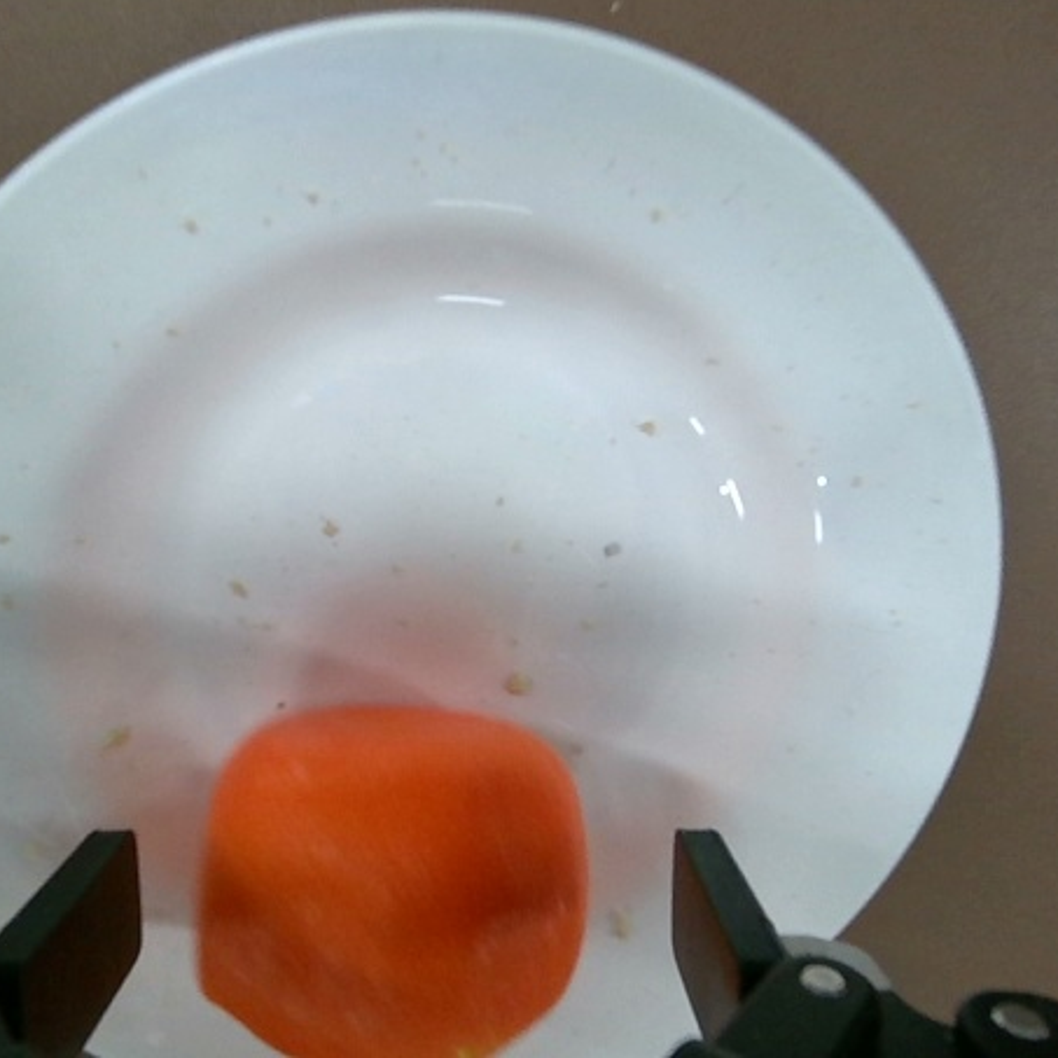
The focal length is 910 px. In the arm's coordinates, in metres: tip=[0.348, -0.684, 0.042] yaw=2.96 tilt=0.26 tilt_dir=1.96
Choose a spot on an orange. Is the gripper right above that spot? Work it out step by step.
Orange: at (393, 876)
Going straight down, the gripper lands at: (408, 849)
Offset right in the picture: about -0.004 m
Offset up in the picture: about 0.007 m (as if seen from straight overhead; perspective puts the point's pixel below the landing spot)
Picture right, in the arm's axes = (cos(yaw), sin(yaw)) = (cos(2.96), sin(2.96)) = (-0.984, 0.181)
Picture up, in the arm's axes = (-sin(yaw), cos(yaw)) = (-0.181, -0.984)
Move = offset right * picture right + offset up * picture up = -0.004 * (-0.984, 0.181) + 0.007 * (-0.181, -0.984) = (0.003, -0.008) m
Goal = tip + move = (0.348, -0.684) + (0.003, -0.008) = (0.351, -0.692) m
Length of the move = sqrt(0.003^2 + (-0.008)^2) = 0.009 m
Lined up (within 0.02 m)? 0.009 < 0.02, so yes
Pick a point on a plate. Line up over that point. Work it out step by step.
Plate: at (412, 405)
Going straight down, the gripper lands at: (408, 849)
Offset right in the picture: about 0.007 m
Offset up in the picture: about 0.074 m
Picture right, in the arm's axes = (cos(yaw), sin(yaw)) = (cos(2.96), sin(2.96)) = (-0.984, 0.181)
Picture up, in the arm's axes = (-sin(yaw), cos(yaw)) = (-0.181, -0.984)
Move = offset right * picture right + offset up * picture up = 0.007 * (-0.984, 0.181) + 0.074 * (-0.181, -0.984) = (-0.020, -0.072) m
Goal = tip + move = (0.348, -0.684) + (-0.020, -0.072) = (0.328, -0.756) m
Length of the move = sqrt((-0.020)^2 + (-0.072)^2) = 0.075 m
Already lined up (within 0.02 m)? 0.075 >= 0.02, so no
